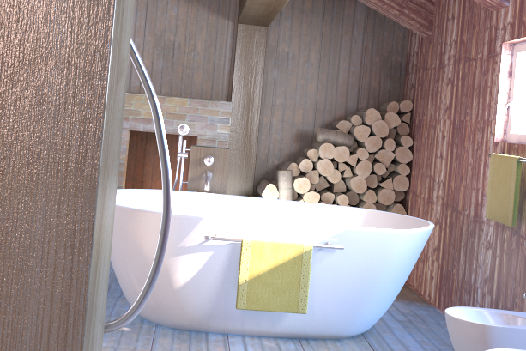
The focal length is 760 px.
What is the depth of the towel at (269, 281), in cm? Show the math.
Endpoints: (238, 275), (309, 281)
True span ≈ 36.4 cm
Apparent span = √((309 − 238)² + (281 − 275)²) = 71 px
Distance = focal length × true span ÷ apparent span = 760 × 36.4 ÷ 71 = 389.6 cm
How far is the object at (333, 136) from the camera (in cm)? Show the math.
Endpoints: (316, 135), (354, 140)
True span ≈ 31.7 cm
Apparent span = √((354 − 316)² + (140 − 135)²) = 38 px
Distance = focal length × true span ÷ apparent span = 760 × 31.7 ÷ 38 = 634.0 cm
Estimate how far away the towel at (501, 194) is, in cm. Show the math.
Endpoints: (506, 154), (501, 223)
True span ≈ 36.4 cm
Apparent span = √((506 − 501)² + (223 − 154)²) = 69 px
Distance = focal length × true span ÷ apparent span = 760 × 36.4 ÷ 69 = 400.9 cm
